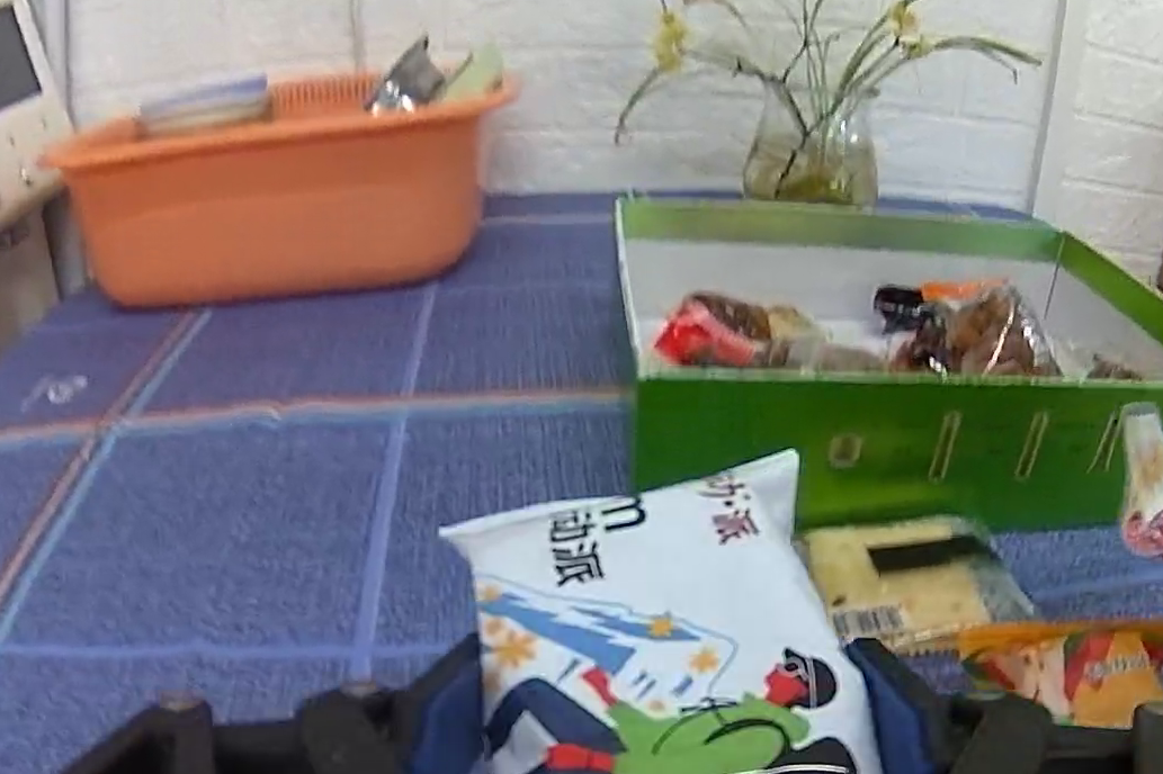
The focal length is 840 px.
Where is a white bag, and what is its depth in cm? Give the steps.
Location: (664, 656)
Endpoints: (482, 721), (854, 665)
Size in pixels = √((854 - 482)² + (721 - 665)²) = 376 px
True size ≈ 5.9 cm
Distance = focal length · true size / size in pixels = 840 · 5.9 / 376 = 13.2 cm
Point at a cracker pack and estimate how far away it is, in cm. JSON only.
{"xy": [907, 577], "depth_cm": 27.6}
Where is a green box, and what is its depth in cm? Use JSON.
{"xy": [945, 443], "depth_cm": 29.2}
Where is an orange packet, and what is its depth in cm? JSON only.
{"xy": [1068, 666], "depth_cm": 21.6}
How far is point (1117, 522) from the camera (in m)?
0.329
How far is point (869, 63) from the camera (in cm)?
58.7
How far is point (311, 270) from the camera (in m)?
0.477
